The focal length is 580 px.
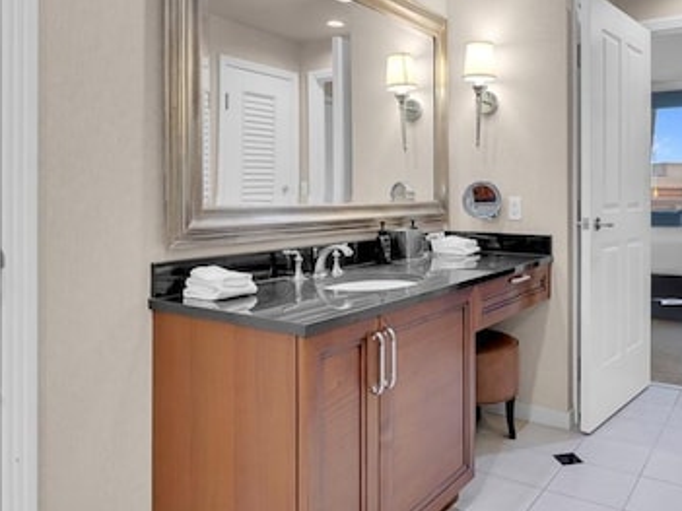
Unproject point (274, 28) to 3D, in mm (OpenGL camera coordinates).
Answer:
(-232, 840, -2159)

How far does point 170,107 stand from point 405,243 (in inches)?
48.6

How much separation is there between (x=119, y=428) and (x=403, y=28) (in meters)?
2.04

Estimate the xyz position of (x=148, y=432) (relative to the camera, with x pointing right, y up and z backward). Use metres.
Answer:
(-0.54, -0.51, -1.83)

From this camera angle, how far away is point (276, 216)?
2200mm

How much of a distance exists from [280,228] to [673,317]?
4218 millimetres

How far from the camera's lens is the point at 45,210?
159cm

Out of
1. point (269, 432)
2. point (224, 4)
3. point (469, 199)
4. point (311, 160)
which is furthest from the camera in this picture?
point (469, 199)

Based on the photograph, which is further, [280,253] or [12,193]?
[280,253]

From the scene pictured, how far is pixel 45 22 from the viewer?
5.13 feet

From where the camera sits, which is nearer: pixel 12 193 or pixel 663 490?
pixel 12 193

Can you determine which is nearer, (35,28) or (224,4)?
(35,28)

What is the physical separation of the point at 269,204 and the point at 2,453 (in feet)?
3.42

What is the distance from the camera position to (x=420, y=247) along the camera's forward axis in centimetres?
274

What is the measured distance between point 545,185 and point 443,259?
64cm

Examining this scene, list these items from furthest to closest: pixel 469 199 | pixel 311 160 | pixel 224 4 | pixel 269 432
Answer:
pixel 469 199
pixel 311 160
pixel 224 4
pixel 269 432

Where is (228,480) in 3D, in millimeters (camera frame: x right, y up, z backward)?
(-281, -589, -1628)

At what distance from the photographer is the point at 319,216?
7.80ft

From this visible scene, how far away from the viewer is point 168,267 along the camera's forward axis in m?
1.85

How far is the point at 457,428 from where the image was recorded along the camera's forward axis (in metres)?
2.06

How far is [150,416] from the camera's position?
1836 mm

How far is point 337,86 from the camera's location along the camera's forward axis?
244cm

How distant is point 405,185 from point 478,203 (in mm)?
436
